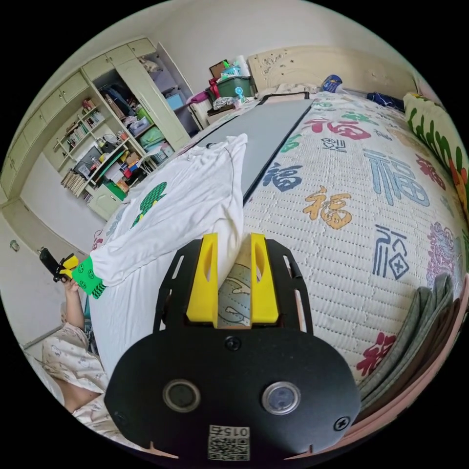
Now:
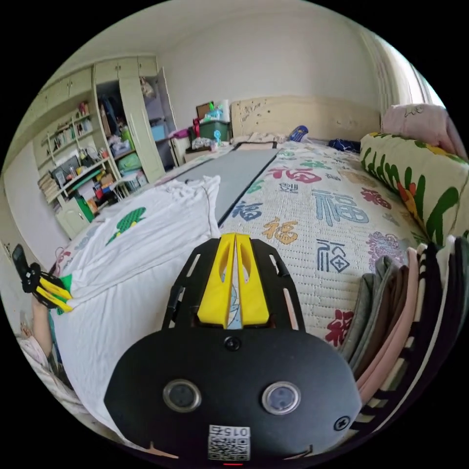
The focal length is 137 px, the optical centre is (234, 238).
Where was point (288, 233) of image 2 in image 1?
[339, 212]
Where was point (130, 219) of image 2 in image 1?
[152, 198]
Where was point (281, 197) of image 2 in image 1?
[326, 157]
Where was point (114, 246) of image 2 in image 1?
[137, 229]
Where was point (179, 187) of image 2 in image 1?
[200, 154]
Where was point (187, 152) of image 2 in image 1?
[210, 114]
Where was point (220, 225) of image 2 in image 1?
[248, 198]
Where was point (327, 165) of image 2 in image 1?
[372, 119]
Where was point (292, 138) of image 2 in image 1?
[326, 89]
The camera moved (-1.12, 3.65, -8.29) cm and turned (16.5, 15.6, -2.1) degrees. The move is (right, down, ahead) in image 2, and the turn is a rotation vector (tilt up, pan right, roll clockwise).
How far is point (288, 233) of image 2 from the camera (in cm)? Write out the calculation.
Same point in image 1: (339, 212)
Lens distortion: too large to triangulate
Estimated depth ≈ 33.2 cm
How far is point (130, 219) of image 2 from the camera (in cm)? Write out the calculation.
Same point in image 1: (152, 198)
Lens distortion: too large to triangulate
Estimated depth ≈ 53.6 cm
